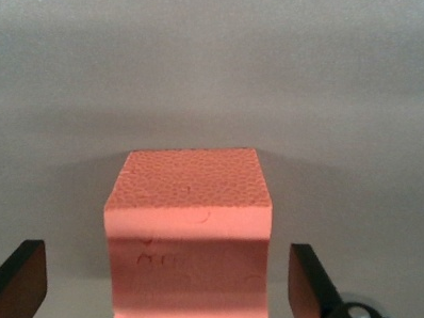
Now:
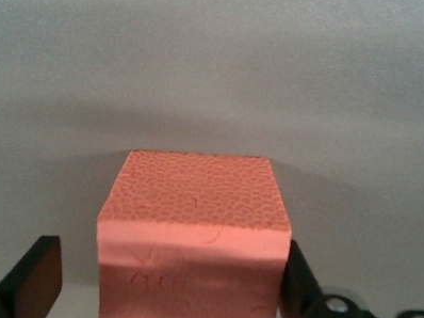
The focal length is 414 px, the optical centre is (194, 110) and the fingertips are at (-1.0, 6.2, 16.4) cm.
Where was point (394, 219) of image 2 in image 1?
[374, 194]
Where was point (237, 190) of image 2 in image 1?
[225, 177]
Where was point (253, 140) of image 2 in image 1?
[239, 133]
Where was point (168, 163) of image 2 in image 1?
[164, 159]
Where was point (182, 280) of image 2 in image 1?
[182, 257]
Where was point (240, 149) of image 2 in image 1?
[228, 142]
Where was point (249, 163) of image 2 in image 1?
[237, 154]
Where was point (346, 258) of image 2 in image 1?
[334, 234]
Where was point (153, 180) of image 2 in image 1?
[151, 174]
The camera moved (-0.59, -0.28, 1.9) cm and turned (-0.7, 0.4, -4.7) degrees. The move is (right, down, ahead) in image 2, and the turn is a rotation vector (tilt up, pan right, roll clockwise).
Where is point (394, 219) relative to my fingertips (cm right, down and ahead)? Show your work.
Match in image 1: (374, 194)
Lens distortion: small
Corrected for the turn = (374, 194) rotated by (0.7, -0.4, 4.7) degrees = (363, 203)
Parallax in x = 363 - 394 = -31 px
Pixels from centre = 363 - 194 = 169 px
Depth = (focal length · move right - pixels from centre · move ahead) / parallax = (414 · (-0.59) - 169 · 1.9) / (-31) = (-244.26 - 321.1) / (-31) = -565.36 / (-31) = 18.2 cm
Right of the camera = (x - centre x) · depth / focal length = (394 - 194) · 18.2 / 414 = 8.8 cm
Down from the camera = (y - centre y) · depth / focal length = (219 - 110) · 18.2 / 414 = 4.8 cm
From the fingertips = (right, down, depth) - fingertips = (8.8, 4.8, 18.2) - (-1.0, 6.2, 16.4) = (9.8, -1.4, 1.8) cm
Between the fingers? no
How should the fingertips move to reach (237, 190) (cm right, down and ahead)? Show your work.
Match in image 1: (225, 177)
Lens distortion: small
Corrected for the turn = (225, 177) rotated by (0.7, -0.4, 4.7) degrees = (217, 174)
Parallax in x = 217 - 237 = -20 px
Pixels from centre = 217 - 194 = 23 px
Depth = (focal length · move right - pixels from centre · move ahead) / parallax = (414 · (-0.59) - 23 · 1.9) / (-20) = (-244.26 - 43.7) / (-20) = -287.96 / (-20) = 14.4 cm
Right of the camera = (x - centre x) · depth / focal length = (237 - 194) · 14.4 / 414 = 1.5 cm
Down from the camera = (y - centre y) · depth / focal length = (190 - 110) · 14.4 / 414 = 2.8 cm
From the fingertips = (right, down, depth) - fingertips = (1.5, 2.8, 14.4) - (-1.0, 6.2, 16.4) = (2.5, -3.4, -2.0) cm
Between the fingers? no
